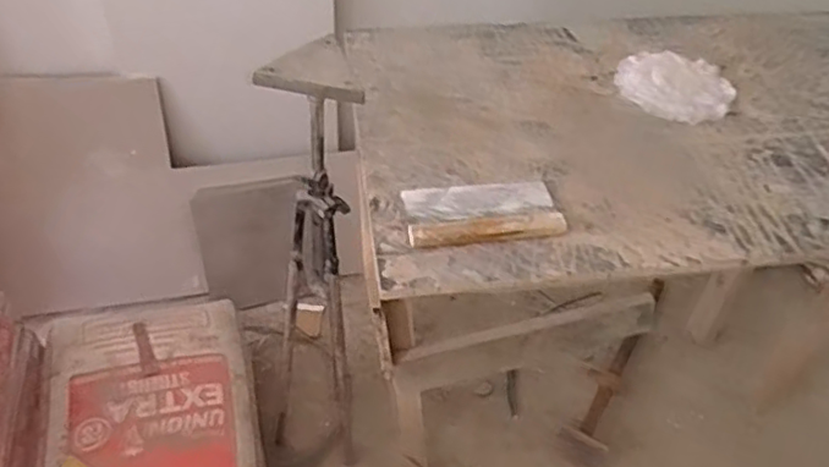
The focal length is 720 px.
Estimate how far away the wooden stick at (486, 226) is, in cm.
91.0
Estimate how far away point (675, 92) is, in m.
1.125
